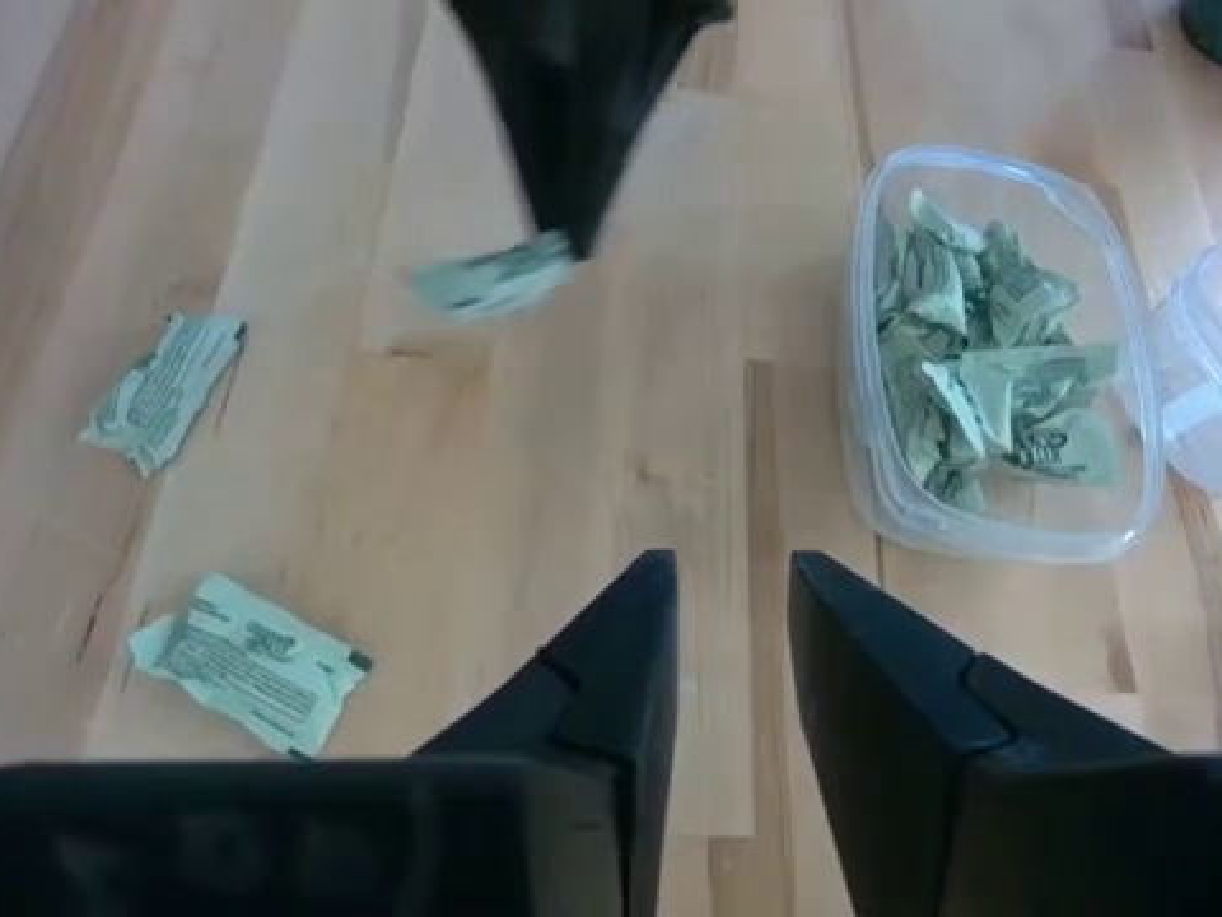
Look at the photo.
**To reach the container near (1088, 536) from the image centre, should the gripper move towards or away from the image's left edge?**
away from

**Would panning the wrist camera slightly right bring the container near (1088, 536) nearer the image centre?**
yes

